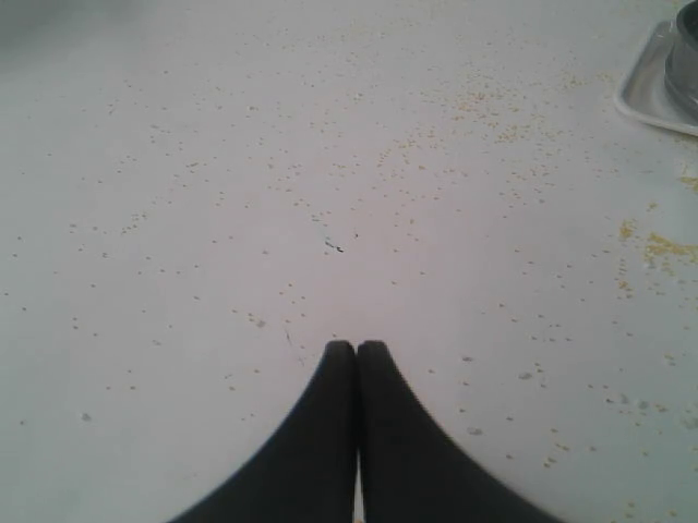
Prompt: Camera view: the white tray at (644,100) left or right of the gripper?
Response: right

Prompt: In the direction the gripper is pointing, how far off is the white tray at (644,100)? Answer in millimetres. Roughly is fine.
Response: 336

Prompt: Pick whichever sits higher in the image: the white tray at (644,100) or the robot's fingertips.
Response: the white tray at (644,100)

